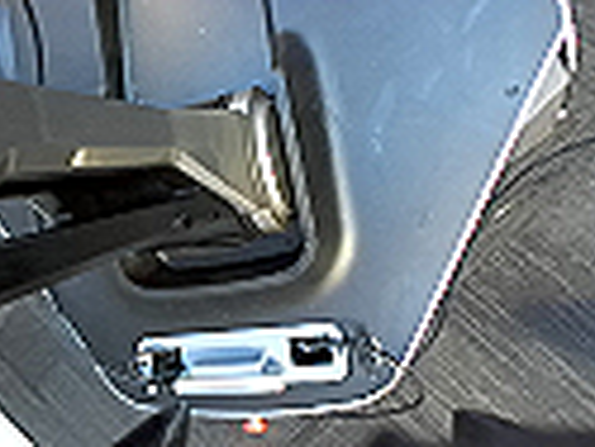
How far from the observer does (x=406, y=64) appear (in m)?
0.365

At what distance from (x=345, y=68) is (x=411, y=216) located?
0.468 ft

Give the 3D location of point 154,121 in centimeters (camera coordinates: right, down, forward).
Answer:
(-7.7, -5.5, 21.7)

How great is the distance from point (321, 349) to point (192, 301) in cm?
13.4

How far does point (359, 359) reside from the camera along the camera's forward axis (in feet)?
1.275

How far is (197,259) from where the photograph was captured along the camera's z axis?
1.430 ft

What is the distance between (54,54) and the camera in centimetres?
44.9

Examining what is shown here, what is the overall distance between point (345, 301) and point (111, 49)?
1.219 ft

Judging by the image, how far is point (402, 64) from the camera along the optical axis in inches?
14.41

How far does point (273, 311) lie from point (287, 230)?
0.080 meters

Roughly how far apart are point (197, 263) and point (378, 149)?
21.7 centimetres

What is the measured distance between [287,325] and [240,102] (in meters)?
0.211

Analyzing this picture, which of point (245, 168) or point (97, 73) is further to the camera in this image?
point (97, 73)

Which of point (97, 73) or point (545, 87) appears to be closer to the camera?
point (545, 87)

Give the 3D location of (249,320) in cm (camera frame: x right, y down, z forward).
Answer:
(-4.7, 9.5, 40.2)

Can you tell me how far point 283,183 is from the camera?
0.351m

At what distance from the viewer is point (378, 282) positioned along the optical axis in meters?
0.382

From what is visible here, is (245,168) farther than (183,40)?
No

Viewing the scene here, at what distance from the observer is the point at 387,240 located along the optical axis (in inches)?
14.89

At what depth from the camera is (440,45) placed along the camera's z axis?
359mm

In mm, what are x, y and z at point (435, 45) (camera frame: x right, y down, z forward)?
(114, -149, 360)
